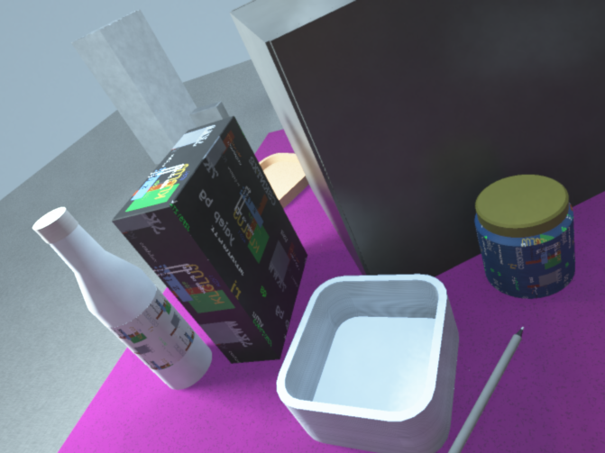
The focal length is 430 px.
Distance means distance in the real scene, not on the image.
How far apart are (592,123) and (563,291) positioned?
0.172 m

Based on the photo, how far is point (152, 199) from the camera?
37.1 centimetres

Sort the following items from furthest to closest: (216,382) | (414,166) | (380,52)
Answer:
1. (216,382)
2. (414,166)
3. (380,52)

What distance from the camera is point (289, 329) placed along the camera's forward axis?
0.493 metres

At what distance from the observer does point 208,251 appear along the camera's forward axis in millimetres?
382

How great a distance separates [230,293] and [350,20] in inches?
10.05

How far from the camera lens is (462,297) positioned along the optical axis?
0.429m

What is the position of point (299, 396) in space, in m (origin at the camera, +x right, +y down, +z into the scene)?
(-0.002, 0.154, 0.384)

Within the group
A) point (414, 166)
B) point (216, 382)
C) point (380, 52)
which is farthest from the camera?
point (216, 382)

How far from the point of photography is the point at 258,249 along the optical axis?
464mm

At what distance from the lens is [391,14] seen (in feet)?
1.043

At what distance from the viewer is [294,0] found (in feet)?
1.400

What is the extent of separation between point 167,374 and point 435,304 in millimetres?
296

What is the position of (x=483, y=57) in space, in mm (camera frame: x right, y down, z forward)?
(152, -143, 351)

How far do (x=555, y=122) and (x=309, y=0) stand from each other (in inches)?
10.31

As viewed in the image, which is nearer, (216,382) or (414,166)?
(414,166)

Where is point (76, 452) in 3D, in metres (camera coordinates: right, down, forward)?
(-0.247, 0.247, 0.479)

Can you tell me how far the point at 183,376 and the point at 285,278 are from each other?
0.509 ft

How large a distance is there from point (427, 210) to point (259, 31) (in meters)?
0.225

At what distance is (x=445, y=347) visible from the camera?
0.345m

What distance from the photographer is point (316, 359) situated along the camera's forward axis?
41.6 cm

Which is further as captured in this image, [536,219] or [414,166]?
[414,166]
